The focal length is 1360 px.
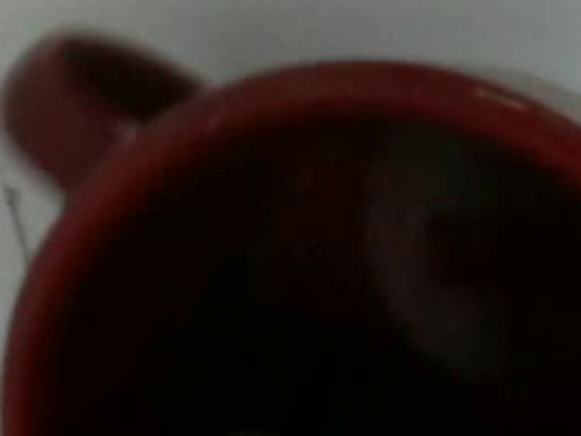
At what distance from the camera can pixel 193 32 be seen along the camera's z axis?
0.26m

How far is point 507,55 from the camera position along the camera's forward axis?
0.796 ft

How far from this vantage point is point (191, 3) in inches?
10.01

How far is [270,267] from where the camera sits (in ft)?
0.74

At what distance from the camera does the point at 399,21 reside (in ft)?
0.81

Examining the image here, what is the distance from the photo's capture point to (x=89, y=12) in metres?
0.26

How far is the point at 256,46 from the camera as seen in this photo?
253mm

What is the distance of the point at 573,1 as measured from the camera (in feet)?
0.78
